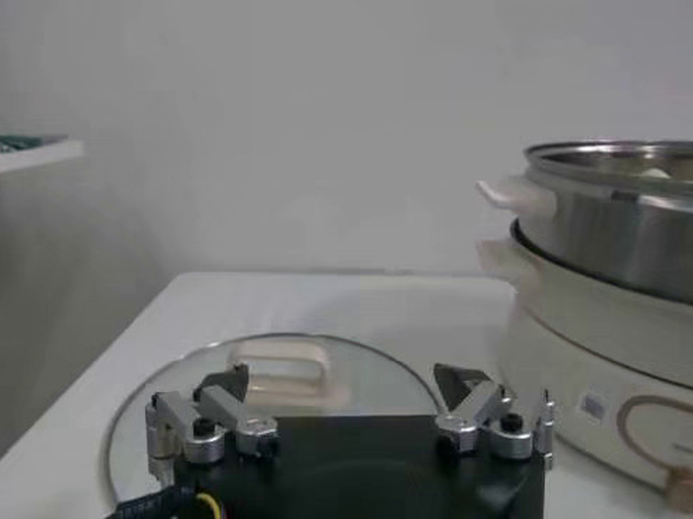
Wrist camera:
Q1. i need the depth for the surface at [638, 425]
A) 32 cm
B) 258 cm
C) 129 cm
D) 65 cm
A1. A

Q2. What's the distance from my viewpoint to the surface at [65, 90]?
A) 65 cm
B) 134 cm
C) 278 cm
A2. A

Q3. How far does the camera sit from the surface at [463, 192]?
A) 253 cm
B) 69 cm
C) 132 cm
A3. B

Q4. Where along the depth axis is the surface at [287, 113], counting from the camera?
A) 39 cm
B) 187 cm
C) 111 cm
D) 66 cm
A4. D

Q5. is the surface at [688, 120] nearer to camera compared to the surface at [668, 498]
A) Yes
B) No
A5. B

